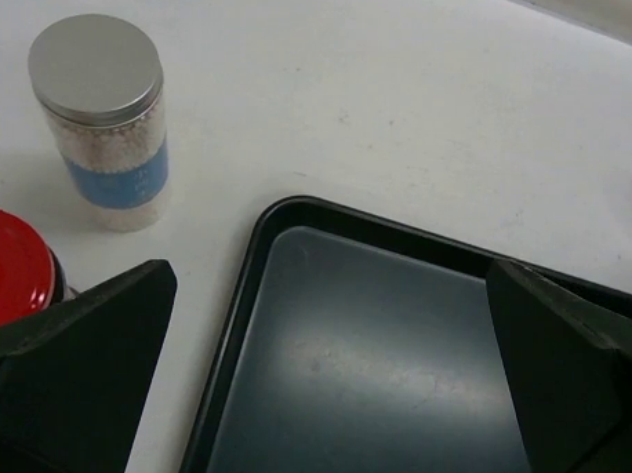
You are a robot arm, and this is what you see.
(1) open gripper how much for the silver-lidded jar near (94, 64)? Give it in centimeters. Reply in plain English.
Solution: 5.9 cm wide.
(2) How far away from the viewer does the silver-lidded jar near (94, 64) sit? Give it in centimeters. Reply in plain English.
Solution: 25.1 cm or so.
